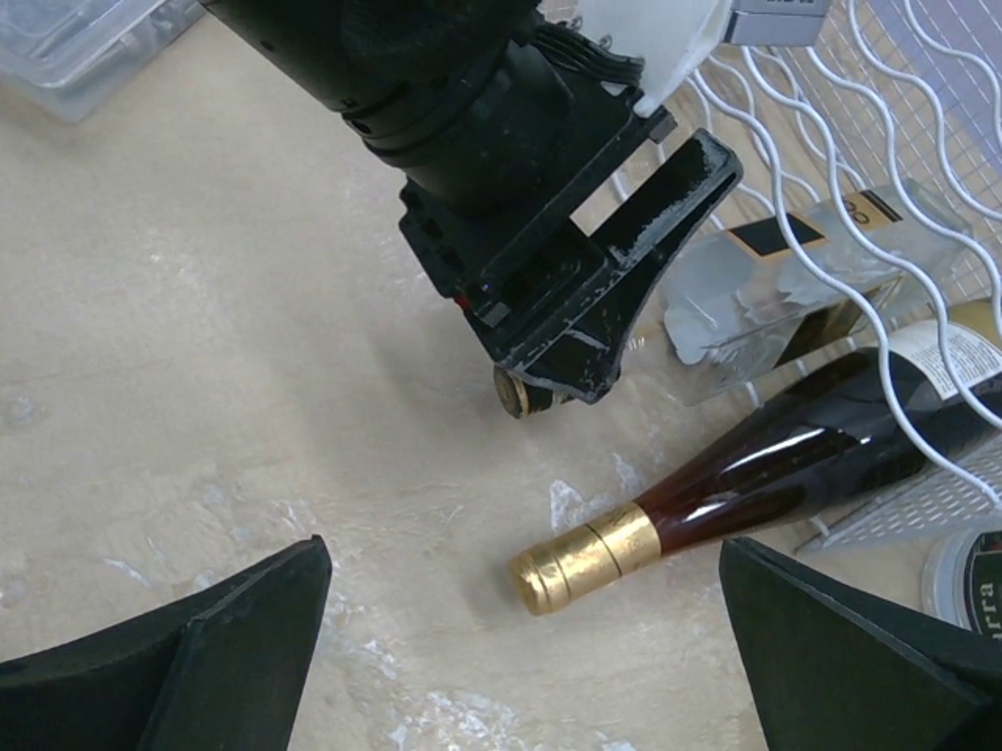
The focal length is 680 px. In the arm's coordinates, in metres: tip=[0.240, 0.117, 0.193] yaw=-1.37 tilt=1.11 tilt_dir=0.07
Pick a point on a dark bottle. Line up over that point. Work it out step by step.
Dark bottle: at (819, 449)
Where the gripper would land: (418, 599)
Gap right in the image ≈ 0.178 m
Gap up in the image ≈ 0.066 m
Image right, in the arm's axes = (cos(yaw), sin(yaw)) = (cos(-1.37), sin(-1.37)) = (0.199, -0.980)
Image up, in the arm's axes = (-sin(yaw), cos(yaw)) = (0.980, 0.199)
Move = gap right × image right + gap up × image up = 0.178 × (0.199, -0.980) + 0.066 × (0.980, 0.199) = (0.100, -0.161) m
New position = tip + move = (0.240, 0.117) + (0.100, -0.161) = (0.340, -0.044) m
Length of the move = √(0.100² + (-0.161)²) = 0.190 m
Already lined up (within 0.02 m)? 0.190 ≥ 0.02, so no
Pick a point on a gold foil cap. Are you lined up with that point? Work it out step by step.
Gold foil cap: at (565, 567)
Where the gripper would land: (418, 599)
Gap right in the image ≈ 0.058 m
Gap up in the image ≈ 0.012 m
Image right, in the arm's axes = (cos(yaw), sin(yaw)) = (cos(-1.37), sin(-1.37)) = (0.199, -0.980)
Image up, in the arm's axes = (-sin(yaw), cos(yaw)) = (0.980, 0.199)
Move = gap right × image right + gap up × image up = 0.058 × (0.199, -0.980) + 0.012 × (0.980, 0.199) = (0.023, -0.054) m
New position = tip + move = (0.240, 0.117) + (0.023, -0.054) = (0.263, 0.063) m
Length of the move = √(0.023² + (-0.054)²) = 0.059 m
Lined up (within 0.02 m)? 0.059 ≥ 0.02, so no
